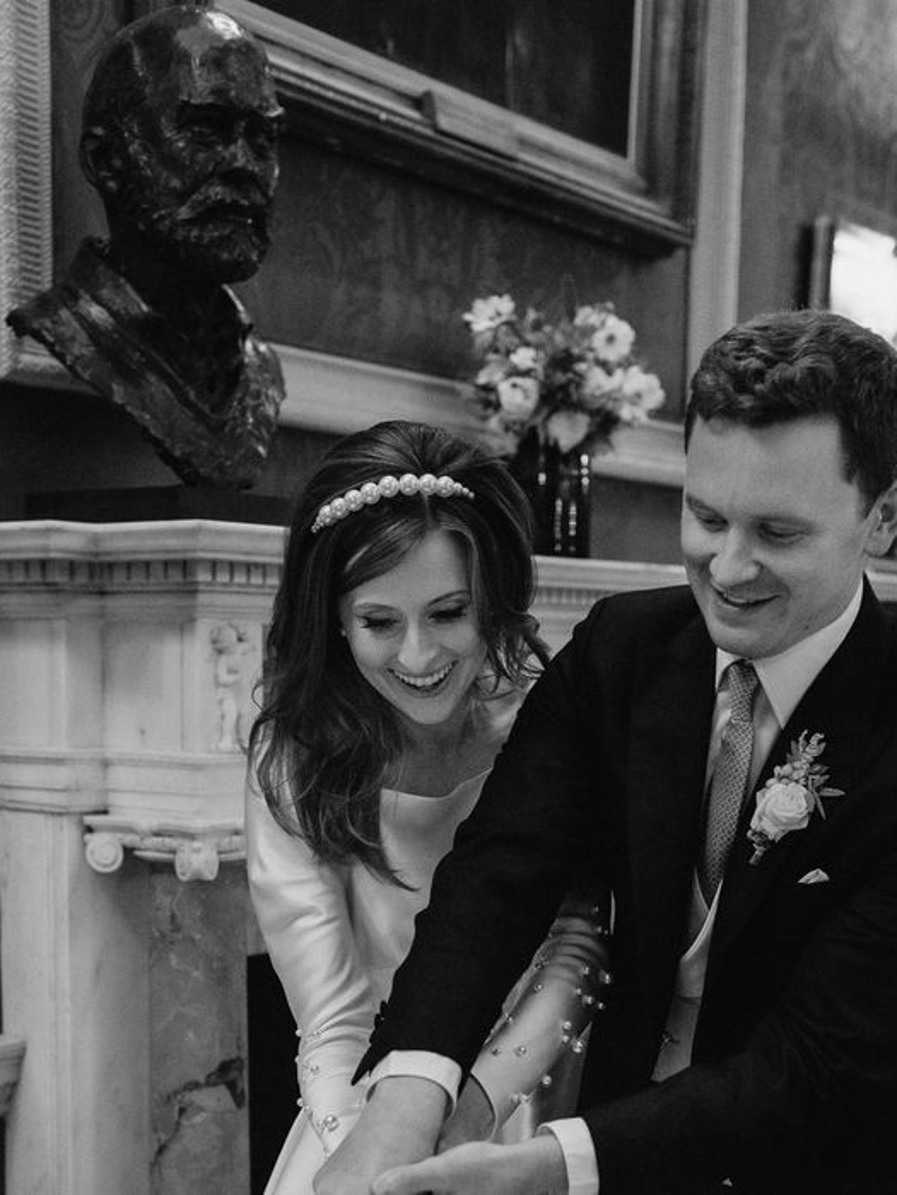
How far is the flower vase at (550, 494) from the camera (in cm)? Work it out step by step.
Endpoints: (537, 433), (537, 553)
True span ~ 27.1 cm
Span in pixels = 553 - 433 = 120 px
Focal length ~ 1500 px
Depth = focal length * true span / span in pixels = 1500 * 27.1 / 120 = 338.8 cm
